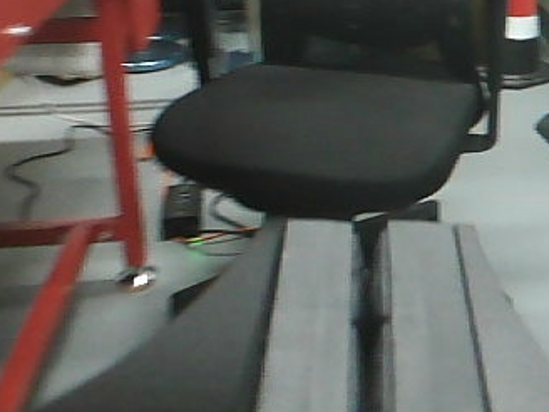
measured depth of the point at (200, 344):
93 millimetres
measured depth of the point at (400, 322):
97 millimetres
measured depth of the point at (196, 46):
1505 millimetres
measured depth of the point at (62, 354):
1551 millimetres
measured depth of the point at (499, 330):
98 millimetres
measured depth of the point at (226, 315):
98 millimetres
